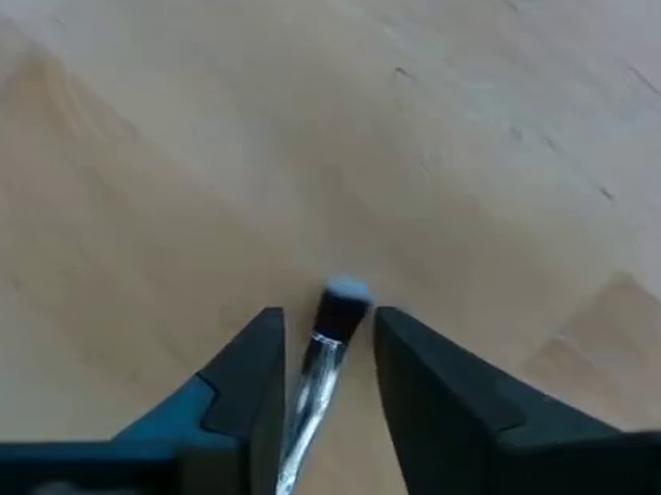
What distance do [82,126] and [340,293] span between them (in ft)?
0.202

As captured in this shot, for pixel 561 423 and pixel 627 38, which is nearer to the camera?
pixel 561 423

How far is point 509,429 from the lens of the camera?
2.42 inches

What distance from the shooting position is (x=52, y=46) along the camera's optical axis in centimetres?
9.6

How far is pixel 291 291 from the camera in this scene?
0.104 meters

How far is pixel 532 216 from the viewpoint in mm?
96

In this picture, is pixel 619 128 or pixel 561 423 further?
pixel 619 128

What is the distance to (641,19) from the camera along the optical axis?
90 millimetres

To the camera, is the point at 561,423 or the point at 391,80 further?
the point at 391,80

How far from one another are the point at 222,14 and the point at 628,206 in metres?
0.083

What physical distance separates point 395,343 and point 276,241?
31mm

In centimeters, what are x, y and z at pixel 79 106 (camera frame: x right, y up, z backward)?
(-5.0, 2.8, -9.8)

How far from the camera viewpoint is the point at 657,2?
9.0cm

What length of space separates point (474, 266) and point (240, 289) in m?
0.046

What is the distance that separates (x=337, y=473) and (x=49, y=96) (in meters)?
0.097

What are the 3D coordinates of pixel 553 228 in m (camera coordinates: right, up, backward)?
(0.041, 0.003, -0.097)

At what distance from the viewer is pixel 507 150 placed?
3.73 inches

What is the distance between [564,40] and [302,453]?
0.092m

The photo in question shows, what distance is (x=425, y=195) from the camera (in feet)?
0.320

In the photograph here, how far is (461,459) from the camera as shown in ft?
0.225

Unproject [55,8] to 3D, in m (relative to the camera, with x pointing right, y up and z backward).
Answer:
(-0.054, 0.047, -0.095)
